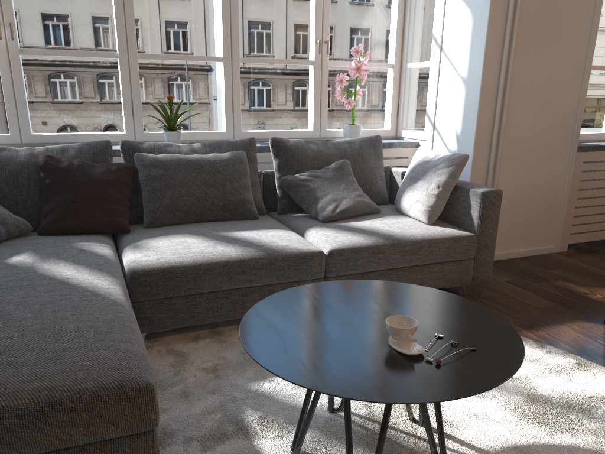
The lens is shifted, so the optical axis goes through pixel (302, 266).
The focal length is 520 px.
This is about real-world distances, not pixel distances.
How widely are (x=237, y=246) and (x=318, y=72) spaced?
1935 mm

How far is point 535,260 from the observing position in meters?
3.86

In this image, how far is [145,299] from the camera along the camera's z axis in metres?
2.34

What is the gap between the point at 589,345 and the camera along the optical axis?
8.38 feet

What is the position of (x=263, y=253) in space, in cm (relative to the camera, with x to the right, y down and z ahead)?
(-19, -6, 254)

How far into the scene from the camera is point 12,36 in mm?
3076

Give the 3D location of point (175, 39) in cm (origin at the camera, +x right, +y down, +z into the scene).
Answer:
(-1267, -2252, 5200)

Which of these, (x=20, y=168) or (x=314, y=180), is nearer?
(x=20, y=168)

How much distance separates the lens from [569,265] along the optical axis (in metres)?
3.78

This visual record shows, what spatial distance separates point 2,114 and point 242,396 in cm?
5891

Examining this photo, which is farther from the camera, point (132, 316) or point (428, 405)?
point (428, 405)

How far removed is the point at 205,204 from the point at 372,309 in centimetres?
154

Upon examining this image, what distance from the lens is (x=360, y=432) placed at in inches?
72.9

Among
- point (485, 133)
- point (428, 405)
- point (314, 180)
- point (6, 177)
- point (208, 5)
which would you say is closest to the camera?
point (428, 405)

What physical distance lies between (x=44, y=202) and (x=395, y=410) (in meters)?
2.06

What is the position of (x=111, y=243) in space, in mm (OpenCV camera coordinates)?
(-979, -115, 2676)

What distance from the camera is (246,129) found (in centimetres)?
5217

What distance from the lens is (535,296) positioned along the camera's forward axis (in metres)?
3.17

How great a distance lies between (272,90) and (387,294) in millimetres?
52319

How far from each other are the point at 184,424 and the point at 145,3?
5747cm

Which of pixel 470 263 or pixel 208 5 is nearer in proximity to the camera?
pixel 470 263

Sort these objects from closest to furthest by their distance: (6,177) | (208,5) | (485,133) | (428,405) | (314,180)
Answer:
(428,405), (6,177), (314,180), (485,133), (208,5)

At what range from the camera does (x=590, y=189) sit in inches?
160
